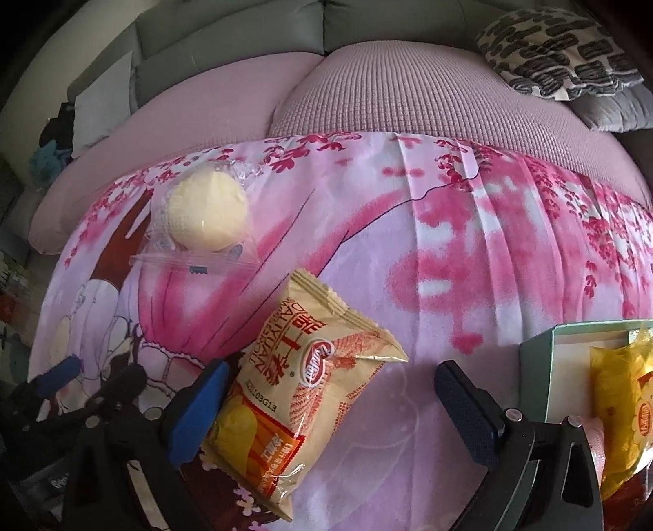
Which one is more distant from the lens: the round pale-yellow bun at (208, 212) or pixel (169, 134)? Answer: pixel (169, 134)
Using depth, how far is the pale green box at (534, 375) from the round pale-yellow bun at (208, 212) (centimeters)? Leave out the unit. Answer: 19.4
Looking at this photo, what's the depth of the pale green box at (534, 375) (centimeters)? Leave out the unit. Answer: 8.4
Estimate the depth separation of pixel (490, 235) relative to pixel (414, 411). Answer in centimeters. Leave out the unit. Answer: 3.2
